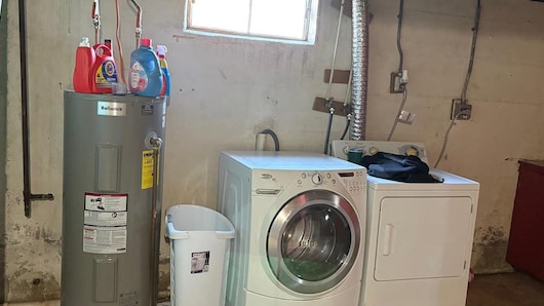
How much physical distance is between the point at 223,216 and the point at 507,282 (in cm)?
217

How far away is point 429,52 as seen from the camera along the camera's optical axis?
10.4 ft

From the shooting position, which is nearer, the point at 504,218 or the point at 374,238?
the point at 374,238

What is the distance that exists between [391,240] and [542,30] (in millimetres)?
2082

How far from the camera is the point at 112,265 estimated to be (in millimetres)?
2211

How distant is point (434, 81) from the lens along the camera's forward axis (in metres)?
3.22

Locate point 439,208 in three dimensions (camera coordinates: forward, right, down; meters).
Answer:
(2.52, 0.87, 0.29)

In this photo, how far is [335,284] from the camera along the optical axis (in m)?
2.37

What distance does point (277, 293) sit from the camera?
2.29 m

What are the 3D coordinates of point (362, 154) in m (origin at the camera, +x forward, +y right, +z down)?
(2.84, 0.53, 0.01)

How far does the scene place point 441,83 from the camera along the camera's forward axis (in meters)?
3.24

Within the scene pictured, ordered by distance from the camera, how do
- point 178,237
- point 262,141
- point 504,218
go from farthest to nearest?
1. point 504,218
2. point 262,141
3. point 178,237

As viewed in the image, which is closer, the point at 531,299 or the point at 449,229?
the point at 449,229

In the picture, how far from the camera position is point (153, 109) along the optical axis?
7.16 feet

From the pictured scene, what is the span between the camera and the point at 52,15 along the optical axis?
244 cm

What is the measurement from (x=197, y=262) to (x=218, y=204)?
590mm

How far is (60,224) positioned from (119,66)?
907mm

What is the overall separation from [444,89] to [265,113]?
1267 millimetres

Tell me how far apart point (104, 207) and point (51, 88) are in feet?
2.54

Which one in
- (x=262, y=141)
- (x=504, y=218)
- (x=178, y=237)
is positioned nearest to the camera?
(x=178, y=237)

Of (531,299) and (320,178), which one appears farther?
(531,299)

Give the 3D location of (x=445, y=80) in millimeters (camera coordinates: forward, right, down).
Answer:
(3245, 1164, -484)

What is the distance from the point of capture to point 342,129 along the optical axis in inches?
121
